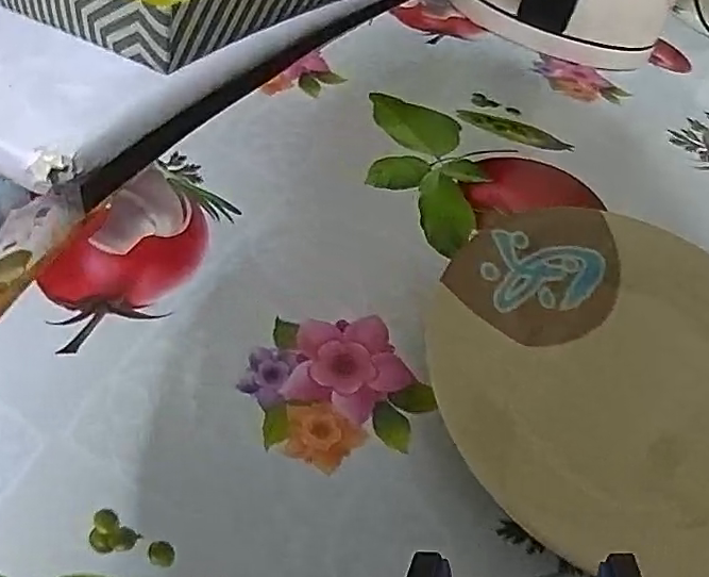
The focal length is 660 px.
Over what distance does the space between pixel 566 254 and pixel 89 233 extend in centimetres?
16.9

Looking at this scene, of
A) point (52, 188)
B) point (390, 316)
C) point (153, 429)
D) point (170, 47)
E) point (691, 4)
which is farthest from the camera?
point (691, 4)

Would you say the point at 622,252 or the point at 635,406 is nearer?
the point at 635,406

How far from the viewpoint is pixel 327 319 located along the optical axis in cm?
20.9

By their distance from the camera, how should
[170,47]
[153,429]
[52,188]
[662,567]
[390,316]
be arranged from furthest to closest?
[170,47]
[52,188]
[390,316]
[153,429]
[662,567]

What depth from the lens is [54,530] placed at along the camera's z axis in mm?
155

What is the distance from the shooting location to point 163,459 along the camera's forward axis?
17.2 centimetres

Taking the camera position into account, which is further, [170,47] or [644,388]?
[170,47]

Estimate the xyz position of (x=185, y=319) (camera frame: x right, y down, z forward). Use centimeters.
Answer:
(-5.4, 0.8, 20.4)

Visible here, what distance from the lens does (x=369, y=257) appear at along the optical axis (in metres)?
0.230

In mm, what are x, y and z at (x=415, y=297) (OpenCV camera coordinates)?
(20, 3, 219)

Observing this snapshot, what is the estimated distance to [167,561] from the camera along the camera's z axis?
0.502 ft

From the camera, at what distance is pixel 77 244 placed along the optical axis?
0.713 ft

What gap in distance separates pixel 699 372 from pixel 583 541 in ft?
0.293

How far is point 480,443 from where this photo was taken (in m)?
0.164

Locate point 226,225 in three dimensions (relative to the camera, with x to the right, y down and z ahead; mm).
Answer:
(-46, -23, 233)

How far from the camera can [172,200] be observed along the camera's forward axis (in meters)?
0.237

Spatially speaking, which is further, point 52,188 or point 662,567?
point 52,188

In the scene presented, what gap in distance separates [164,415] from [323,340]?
55 mm

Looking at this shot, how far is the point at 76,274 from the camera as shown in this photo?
8.24 inches

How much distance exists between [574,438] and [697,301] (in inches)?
3.38

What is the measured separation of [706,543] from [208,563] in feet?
0.447

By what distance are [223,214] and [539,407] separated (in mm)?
131
